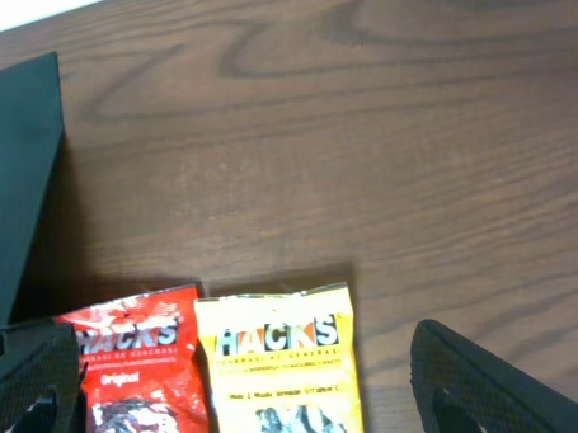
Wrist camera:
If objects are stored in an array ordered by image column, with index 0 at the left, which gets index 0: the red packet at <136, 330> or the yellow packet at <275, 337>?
The red packet.

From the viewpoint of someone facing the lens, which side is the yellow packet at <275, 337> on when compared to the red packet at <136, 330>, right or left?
Left.

